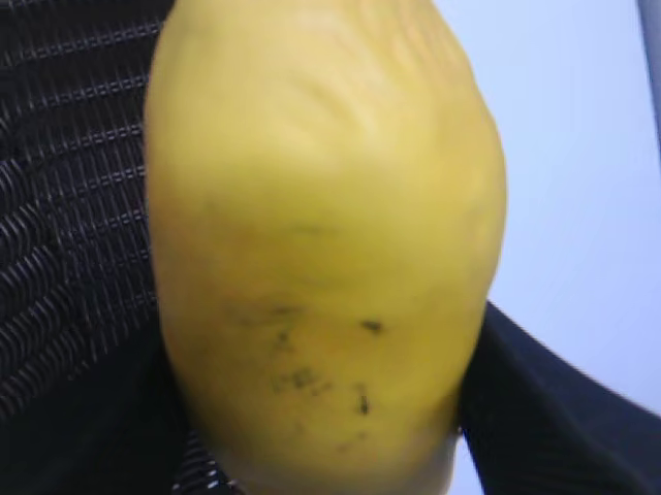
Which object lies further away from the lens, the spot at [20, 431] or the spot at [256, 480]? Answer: The spot at [256, 480].
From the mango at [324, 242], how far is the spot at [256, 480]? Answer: 0.053 m.
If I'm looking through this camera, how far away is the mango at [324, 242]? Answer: 0.075 m.
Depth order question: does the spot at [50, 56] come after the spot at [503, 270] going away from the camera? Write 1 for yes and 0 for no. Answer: 0
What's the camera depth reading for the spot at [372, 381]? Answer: 0.086 m.
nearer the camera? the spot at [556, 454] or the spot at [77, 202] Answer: The spot at [556, 454].
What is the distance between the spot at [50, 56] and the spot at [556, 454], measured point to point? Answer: 0.255 m.
